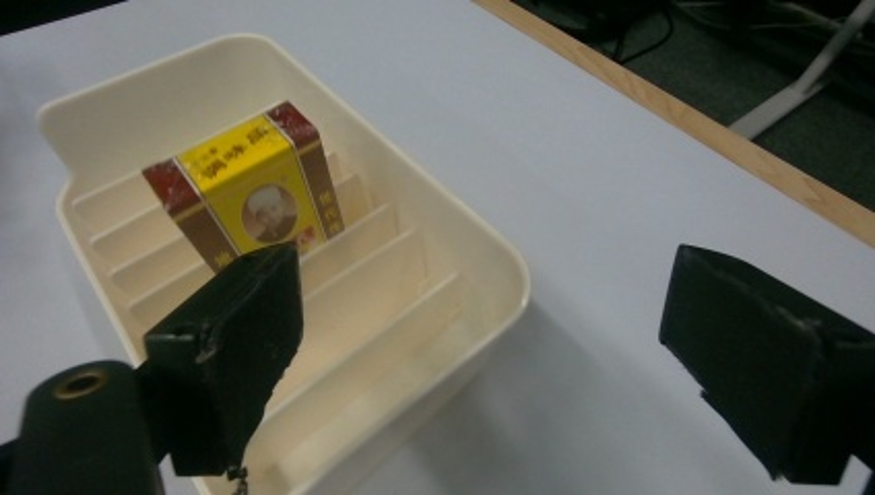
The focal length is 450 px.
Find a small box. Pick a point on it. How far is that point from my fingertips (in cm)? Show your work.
Where the fingertips would meet: at (472, 273), depth ~ 11.2 cm
Small box: at (244, 190), depth ~ 16.0 cm
Forward = object depth - fingertip depth = 16.0 - 11.2 = 4.8 cm
Right of the fingertips ~ -7.8 cm
Down from the fingertips ~ -2.7 cm
Straight-line distance = sqrt(forward**2 + right**2 + down**2) = sqrt(4.8**2 + (-7.8)**2 + (-2.7)**2) = 9.5 cm
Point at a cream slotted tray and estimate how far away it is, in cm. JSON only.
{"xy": [413, 283], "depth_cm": 24.8}
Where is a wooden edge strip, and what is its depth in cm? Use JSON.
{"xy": [789, 180], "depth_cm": 35.1}
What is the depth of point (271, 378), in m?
0.078
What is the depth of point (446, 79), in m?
0.388
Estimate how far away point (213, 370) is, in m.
0.063
